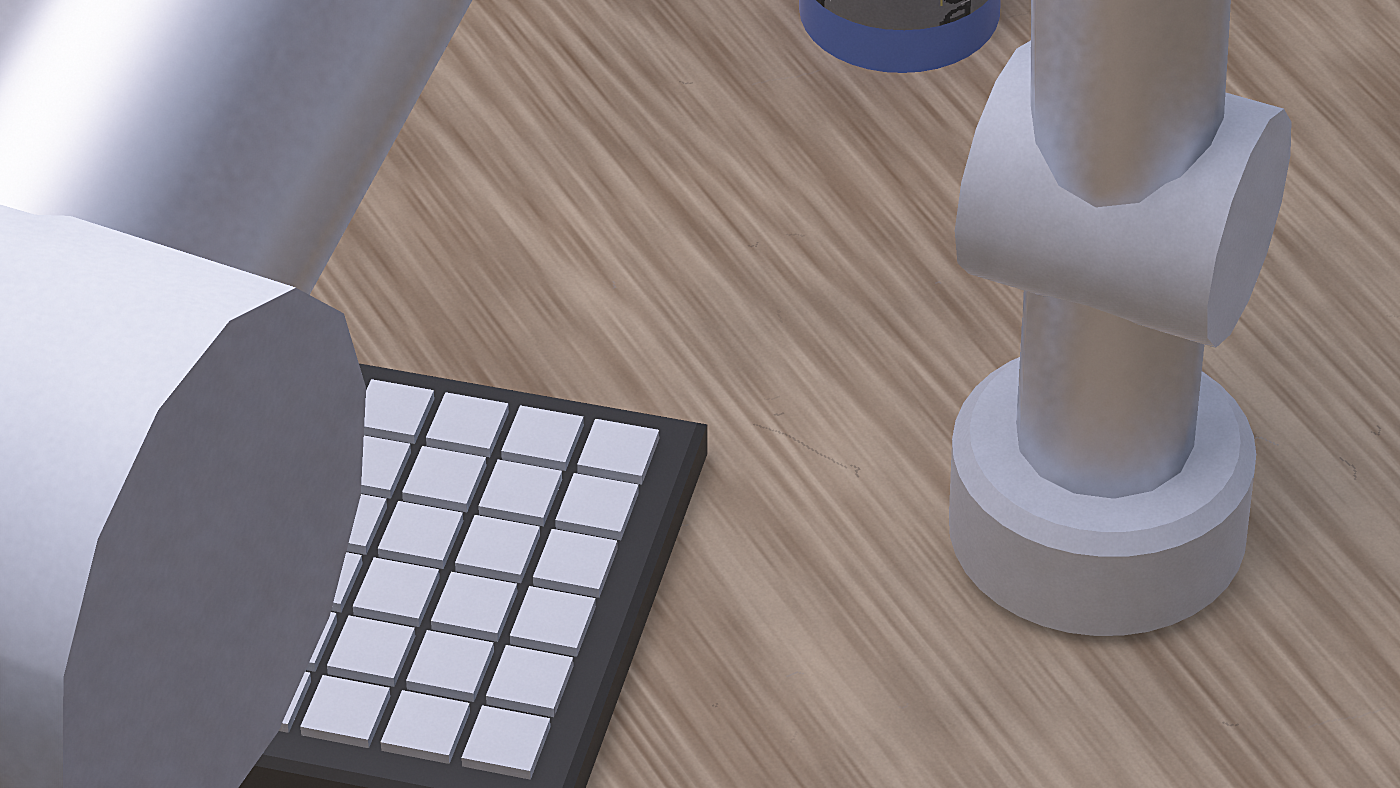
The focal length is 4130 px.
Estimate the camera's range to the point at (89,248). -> The point at (89,248) sits about 0.366 metres away.
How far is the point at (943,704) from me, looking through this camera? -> Roughly 0.956 metres.
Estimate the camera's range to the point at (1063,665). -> Close to 0.965 metres.
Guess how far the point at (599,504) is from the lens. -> Roughly 0.980 metres from the viewpoint.
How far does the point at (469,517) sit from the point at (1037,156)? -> It's about 0.174 metres.
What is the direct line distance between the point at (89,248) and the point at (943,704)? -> Roughly 0.607 metres in a straight line.
